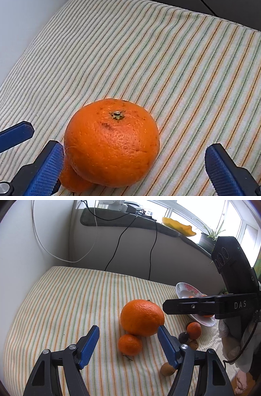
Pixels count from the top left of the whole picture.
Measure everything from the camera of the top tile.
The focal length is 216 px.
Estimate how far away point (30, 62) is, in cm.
30.8
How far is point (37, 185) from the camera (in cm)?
7.6
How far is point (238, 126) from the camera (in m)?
0.16
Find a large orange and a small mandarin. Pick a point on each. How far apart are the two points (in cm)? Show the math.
Large orange: at (112, 142), depth: about 13.3 cm
Small mandarin: at (71, 179), depth: about 16.4 cm
Difference in the image plane: about 5.6 cm
Depth difference = 16.4 - 13.3 = 3.1 cm
Distance = sqrt(difference in the image plane^2 + depth difference^2) = sqrt(5.6^2 + 3.1^2) = 6.4 cm
